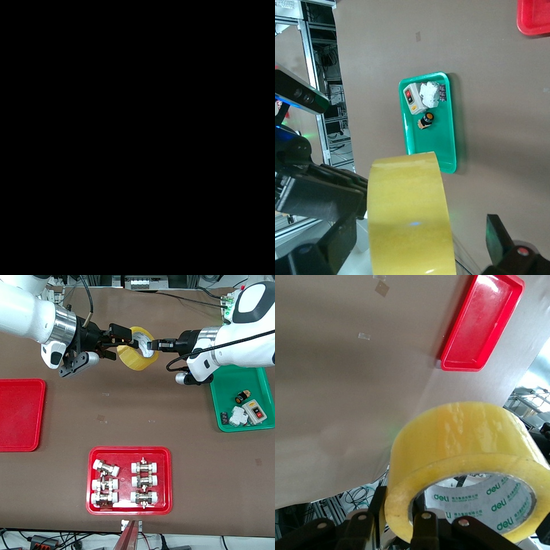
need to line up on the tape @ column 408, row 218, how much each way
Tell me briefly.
Adjust 10 millimeters left and 6 millimeters up.
